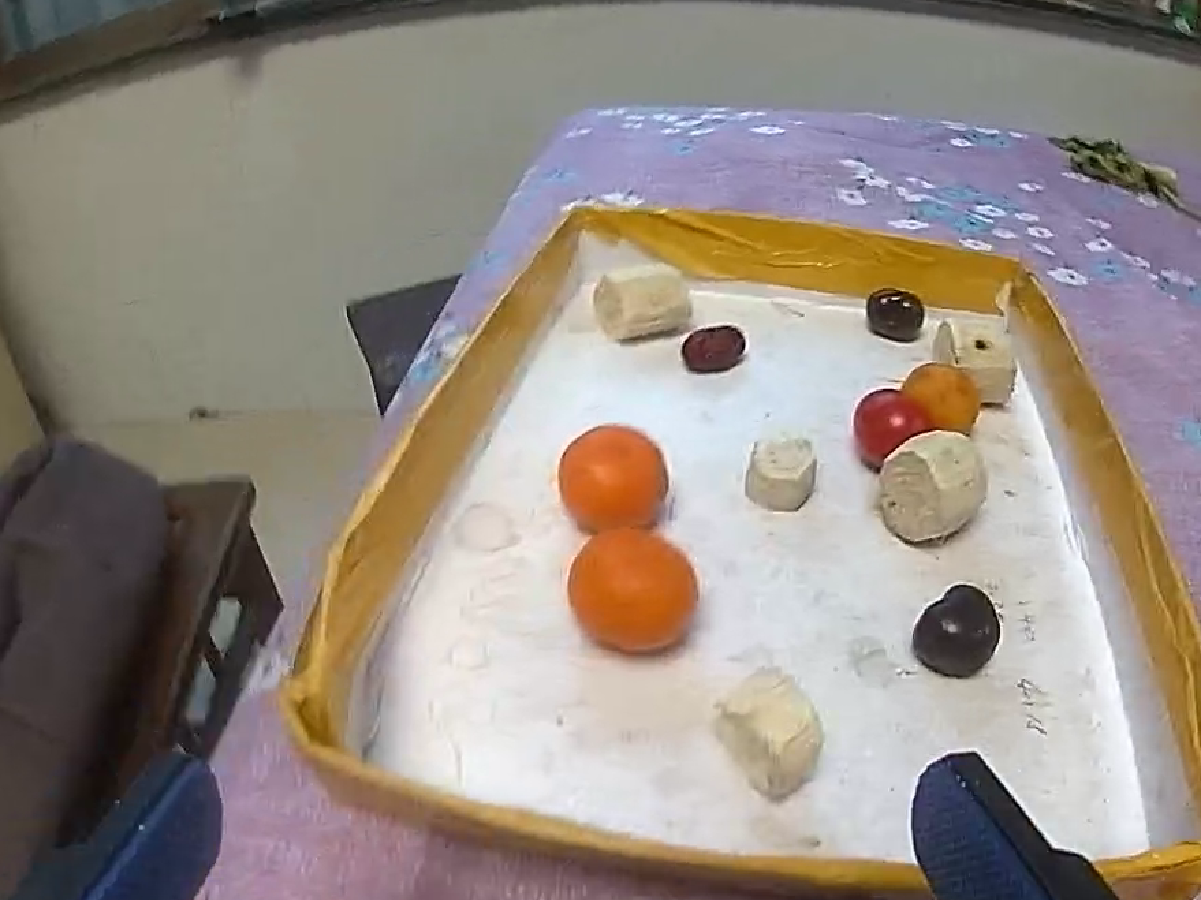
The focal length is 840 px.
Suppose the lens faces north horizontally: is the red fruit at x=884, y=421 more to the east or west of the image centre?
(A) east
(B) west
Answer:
A
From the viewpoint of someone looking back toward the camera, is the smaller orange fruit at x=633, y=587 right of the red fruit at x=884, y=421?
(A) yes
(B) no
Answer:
A
